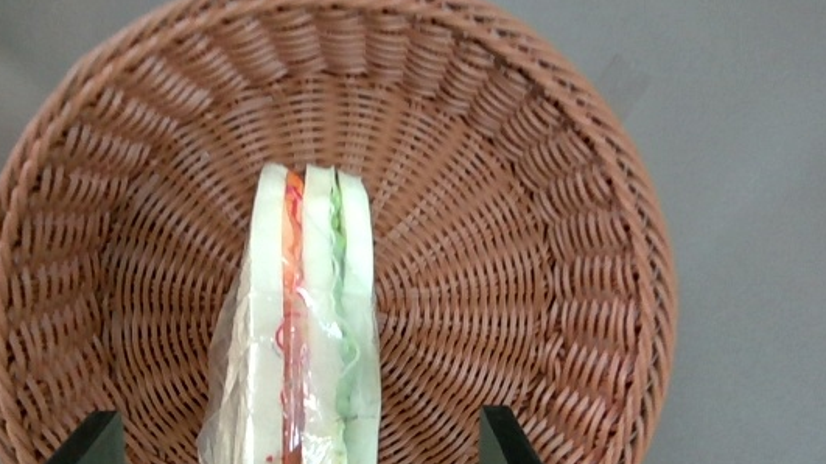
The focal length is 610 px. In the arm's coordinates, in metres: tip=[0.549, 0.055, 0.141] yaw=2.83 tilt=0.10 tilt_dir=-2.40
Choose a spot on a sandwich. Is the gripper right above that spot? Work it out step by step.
Sandwich: at (307, 358)
Spot straight below the gripper: (300, 330)
Gap right in the image ~ 0.002 m
Gap up in the image ~ -0.009 m
Image right, in the arm's axes = (cos(yaw), sin(yaw)) = (cos(2.83), sin(2.83)) = (-0.952, 0.307)
Image up, in the arm's axes = (-sin(yaw), cos(yaw)) = (-0.307, -0.952)
Move = gap right * image right + gap up * image up = 0.002 * (-0.952, 0.307) + (-0.009) * (-0.307, -0.952) = (0.001, 0.009) m
Target = tip + move = (0.549, 0.055) + (0.001, 0.009) = (0.550, 0.064) m
Distance to move = sqrt(0.001**2 + 0.009**2) = 0.009 m
Lined up (within 0.02 m)? 0.009 < 0.02, so yes
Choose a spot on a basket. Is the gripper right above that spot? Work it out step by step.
Basket: at (511, 173)
Spot straight below the gripper: (300, 330)
Gap right in the image ~ 0.103 m
Gap up in the image ~ 0.053 m
Image right, in the arm's axes = (cos(yaw), sin(yaw)) = (cos(2.83), sin(2.83)) = (-0.952, 0.307)
Image up, in the arm's axes = (-sin(yaw), cos(yaw)) = (-0.307, -0.952)
Move = gap right * image right + gap up * image up = 0.103 * (-0.952, 0.307) + 0.053 * (-0.307, -0.952) = (-0.114, -0.019) m
Target = tip + move = (0.549, 0.055) + (-0.114, -0.019) = (0.435, 0.036) m
Distance to move = sqrt((-0.114)**2 + (-0.019)**2) = 0.116 m
Lined up (within 0.02 m)? 0.116 >= 0.02, so no
